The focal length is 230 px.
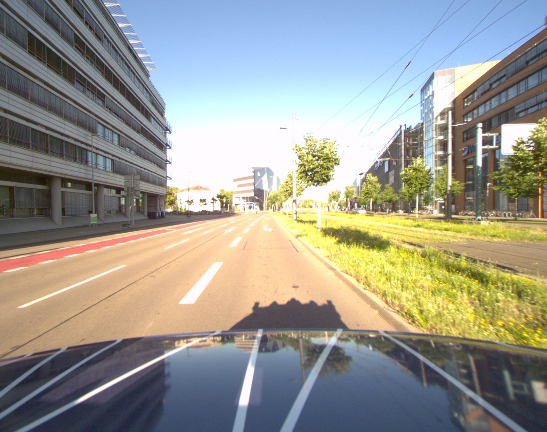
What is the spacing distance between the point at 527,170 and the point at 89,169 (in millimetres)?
32205

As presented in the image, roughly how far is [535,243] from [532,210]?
30.5m

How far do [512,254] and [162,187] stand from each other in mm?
44249

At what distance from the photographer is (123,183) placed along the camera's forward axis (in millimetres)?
27173

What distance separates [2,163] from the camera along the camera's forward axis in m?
13.0

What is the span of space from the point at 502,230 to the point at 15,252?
2660 cm

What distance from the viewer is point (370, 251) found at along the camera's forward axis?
8171mm

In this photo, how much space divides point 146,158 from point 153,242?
26.8m

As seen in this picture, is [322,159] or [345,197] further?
[345,197]

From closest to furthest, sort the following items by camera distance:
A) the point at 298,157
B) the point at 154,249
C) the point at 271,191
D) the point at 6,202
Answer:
the point at 154,249 → the point at 298,157 → the point at 6,202 → the point at 271,191

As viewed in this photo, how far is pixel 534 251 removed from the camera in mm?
9652

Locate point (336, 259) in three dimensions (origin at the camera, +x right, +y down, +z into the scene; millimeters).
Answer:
(1701, 1183, 6595)

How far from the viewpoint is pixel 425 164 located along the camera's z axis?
24.0 meters

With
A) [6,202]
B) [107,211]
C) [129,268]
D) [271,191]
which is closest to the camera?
[129,268]

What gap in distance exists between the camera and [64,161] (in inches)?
704

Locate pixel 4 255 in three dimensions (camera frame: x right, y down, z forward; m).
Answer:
(-11.53, 1.71, 9.42)

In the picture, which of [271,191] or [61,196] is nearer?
[61,196]

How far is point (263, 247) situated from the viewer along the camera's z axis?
32.2 ft

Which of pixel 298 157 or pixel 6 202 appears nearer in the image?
pixel 298 157

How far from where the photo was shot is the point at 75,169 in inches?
752

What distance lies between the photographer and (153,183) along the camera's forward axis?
3721cm

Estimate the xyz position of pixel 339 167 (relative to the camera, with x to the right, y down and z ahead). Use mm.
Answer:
(3553, -2664, 13014)

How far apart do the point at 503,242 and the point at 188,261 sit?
14.2 m
